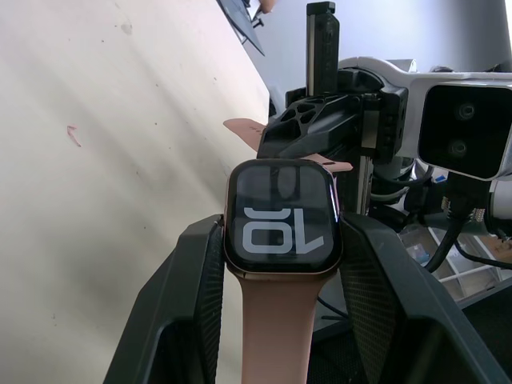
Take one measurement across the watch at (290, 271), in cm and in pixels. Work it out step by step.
Physical size ≈ 2.8 cm
Edges: (231, 271), (335, 271)
Size in pixels = 335 - 231 = 104 px
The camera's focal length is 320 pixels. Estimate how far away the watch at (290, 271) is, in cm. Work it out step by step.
Depth = focal length * physical size / size in pixels = 320 * 2.8 / 104 = 8.6 cm
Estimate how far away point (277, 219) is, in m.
0.09
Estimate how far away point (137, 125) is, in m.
0.20
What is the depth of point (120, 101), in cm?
19.4
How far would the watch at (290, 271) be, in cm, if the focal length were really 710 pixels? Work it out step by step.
Depth = focal length * physical size / size in pixels = 710 * 2.8 / 104 = 19.1 cm
